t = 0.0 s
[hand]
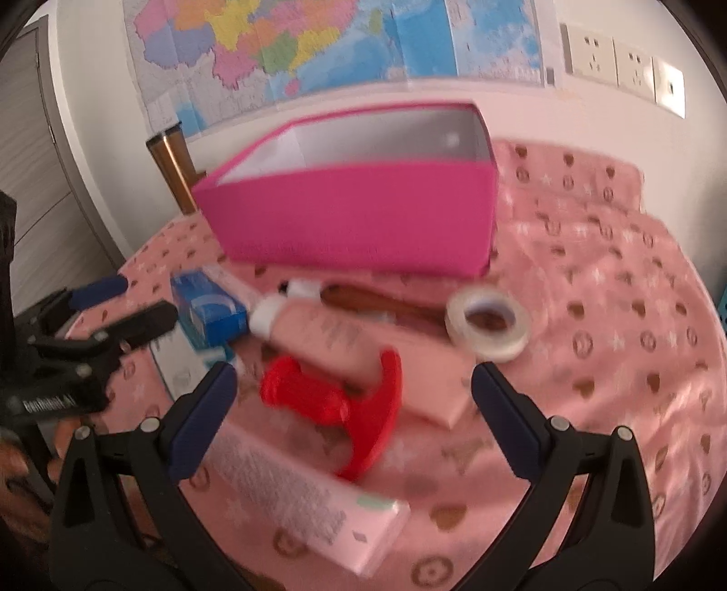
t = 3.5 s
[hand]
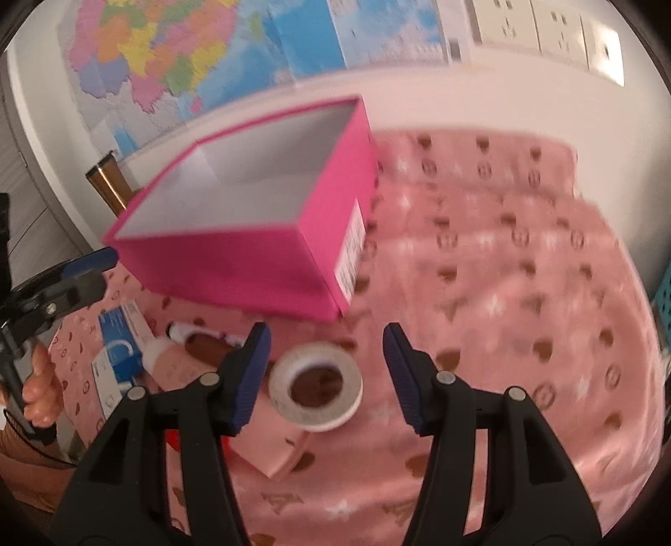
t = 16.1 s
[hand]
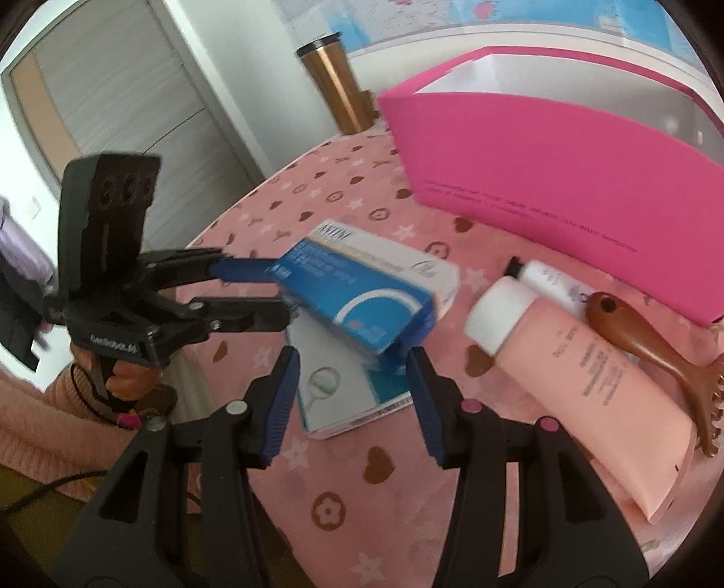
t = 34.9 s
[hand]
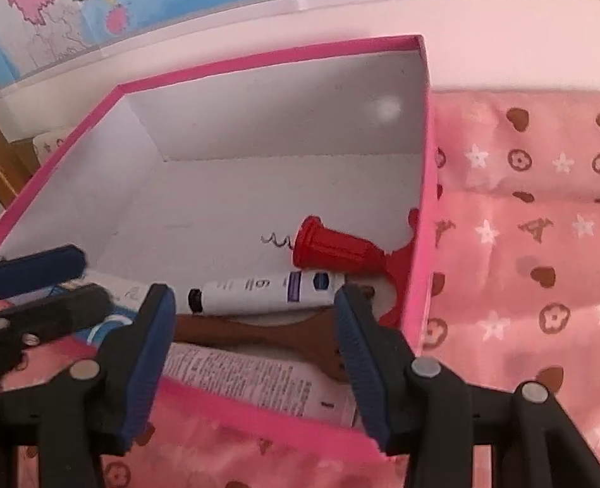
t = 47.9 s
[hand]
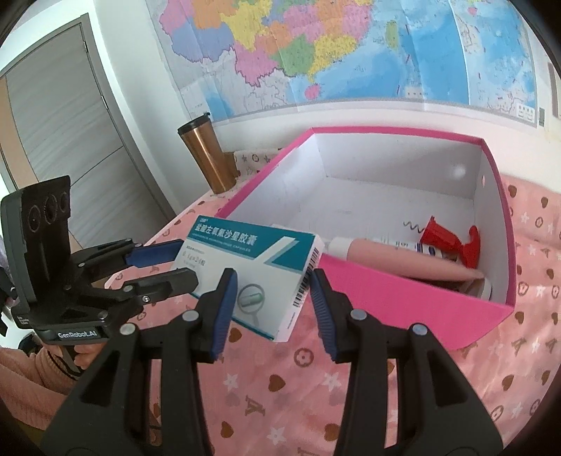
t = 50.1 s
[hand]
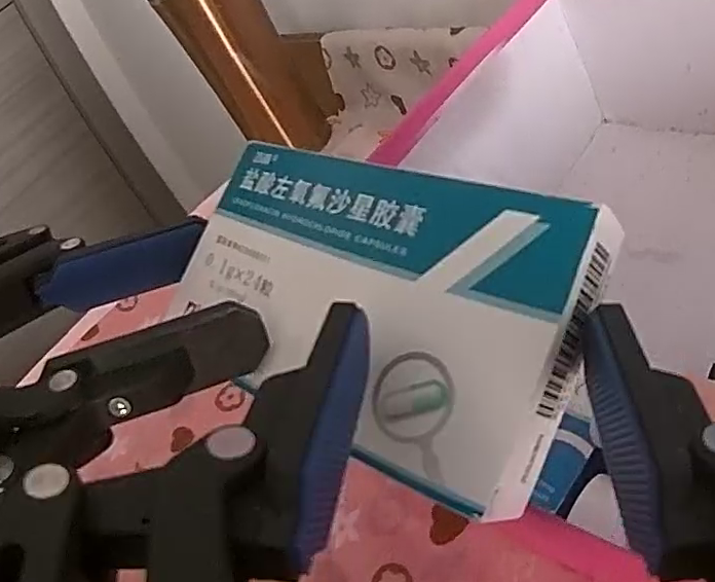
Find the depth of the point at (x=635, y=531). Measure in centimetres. 7.7 centimetres
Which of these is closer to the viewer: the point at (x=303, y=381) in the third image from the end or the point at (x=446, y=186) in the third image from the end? the point at (x=303, y=381) in the third image from the end
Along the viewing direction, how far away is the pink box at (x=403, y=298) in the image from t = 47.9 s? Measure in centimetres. 12.0 centimetres
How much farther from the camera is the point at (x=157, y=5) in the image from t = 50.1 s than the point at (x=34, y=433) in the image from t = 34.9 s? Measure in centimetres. 35.8 centimetres
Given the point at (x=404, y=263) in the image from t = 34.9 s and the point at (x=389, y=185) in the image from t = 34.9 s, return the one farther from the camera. the point at (x=389, y=185) in the image from t = 34.9 s
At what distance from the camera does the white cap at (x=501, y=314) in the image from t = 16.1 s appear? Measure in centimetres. 11.6 centimetres
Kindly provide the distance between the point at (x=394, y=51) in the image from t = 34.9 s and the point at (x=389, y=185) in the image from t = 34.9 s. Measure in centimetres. 10.3 centimetres
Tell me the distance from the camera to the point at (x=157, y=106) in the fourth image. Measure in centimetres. 34.3 centimetres
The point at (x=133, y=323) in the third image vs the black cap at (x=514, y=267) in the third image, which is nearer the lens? the point at (x=133, y=323) in the third image
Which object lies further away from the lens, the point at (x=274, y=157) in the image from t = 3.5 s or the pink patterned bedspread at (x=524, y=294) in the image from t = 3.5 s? the point at (x=274, y=157) in the image from t = 3.5 s
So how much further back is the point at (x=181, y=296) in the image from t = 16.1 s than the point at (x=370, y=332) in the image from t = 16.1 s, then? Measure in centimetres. 17.8 centimetres
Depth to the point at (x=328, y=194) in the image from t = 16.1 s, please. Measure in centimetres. 32.1 centimetres
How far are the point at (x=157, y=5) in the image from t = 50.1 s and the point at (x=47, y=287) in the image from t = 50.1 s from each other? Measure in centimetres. 32.1 centimetres
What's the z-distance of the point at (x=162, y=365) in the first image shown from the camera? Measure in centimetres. 18.1 centimetres
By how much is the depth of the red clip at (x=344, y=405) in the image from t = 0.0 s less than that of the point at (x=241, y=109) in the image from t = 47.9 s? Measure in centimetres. 34.7 centimetres
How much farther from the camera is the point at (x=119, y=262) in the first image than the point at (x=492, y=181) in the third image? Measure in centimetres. 92.3 centimetres
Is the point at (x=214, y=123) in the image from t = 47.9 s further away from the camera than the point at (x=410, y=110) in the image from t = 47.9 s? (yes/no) yes
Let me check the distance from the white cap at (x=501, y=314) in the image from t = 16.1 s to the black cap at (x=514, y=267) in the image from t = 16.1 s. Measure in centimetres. 4.4 centimetres
